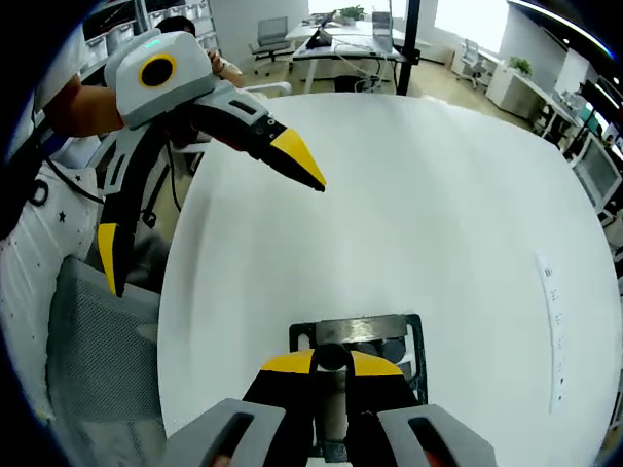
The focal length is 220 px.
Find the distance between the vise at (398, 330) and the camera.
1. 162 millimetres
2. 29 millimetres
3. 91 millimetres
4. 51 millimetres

1.

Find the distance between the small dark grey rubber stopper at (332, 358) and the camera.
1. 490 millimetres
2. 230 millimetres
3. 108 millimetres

3.

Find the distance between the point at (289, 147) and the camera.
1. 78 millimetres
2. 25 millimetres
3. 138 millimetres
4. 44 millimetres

3.

